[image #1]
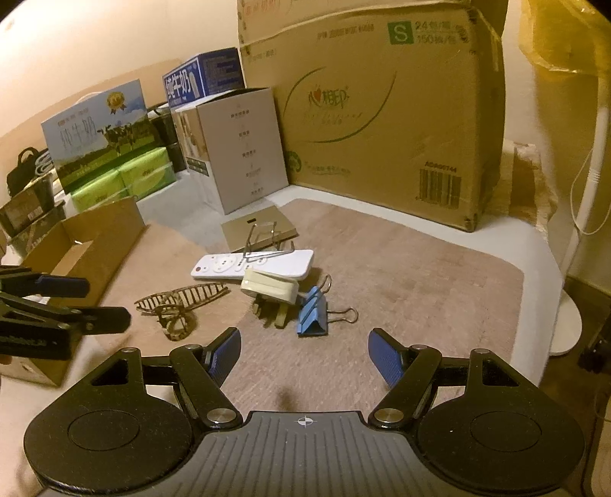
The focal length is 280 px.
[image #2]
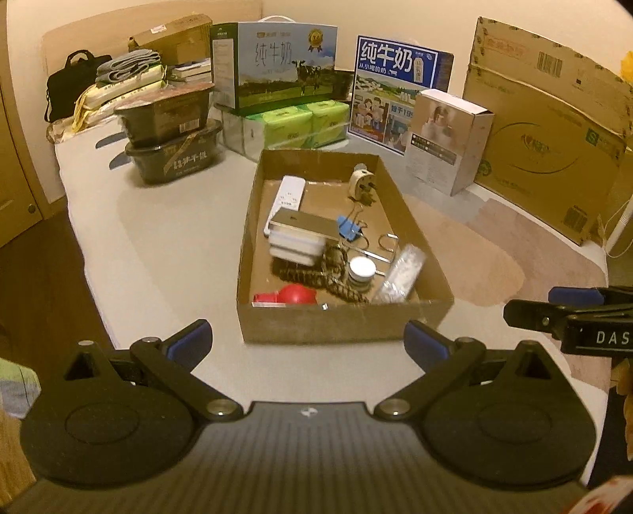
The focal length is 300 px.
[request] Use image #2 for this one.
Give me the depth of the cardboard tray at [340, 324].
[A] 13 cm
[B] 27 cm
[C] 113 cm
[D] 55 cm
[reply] [B] 27 cm
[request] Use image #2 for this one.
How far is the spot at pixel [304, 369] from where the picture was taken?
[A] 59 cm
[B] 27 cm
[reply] [B] 27 cm
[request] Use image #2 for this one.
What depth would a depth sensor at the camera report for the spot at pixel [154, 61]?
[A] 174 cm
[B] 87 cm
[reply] [B] 87 cm
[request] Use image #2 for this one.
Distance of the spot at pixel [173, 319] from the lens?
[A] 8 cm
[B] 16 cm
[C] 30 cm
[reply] [C] 30 cm
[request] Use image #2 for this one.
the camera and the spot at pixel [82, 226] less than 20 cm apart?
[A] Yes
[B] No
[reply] [B] No
